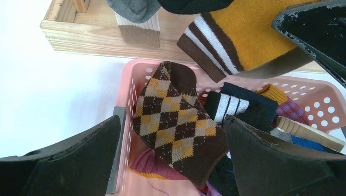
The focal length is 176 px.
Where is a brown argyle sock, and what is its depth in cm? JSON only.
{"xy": [175, 122], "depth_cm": 22.4}
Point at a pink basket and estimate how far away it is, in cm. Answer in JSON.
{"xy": [135, 90], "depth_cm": 23.2}
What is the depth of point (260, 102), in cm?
23.8
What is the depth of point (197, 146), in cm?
19.5
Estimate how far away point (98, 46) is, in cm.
28.5
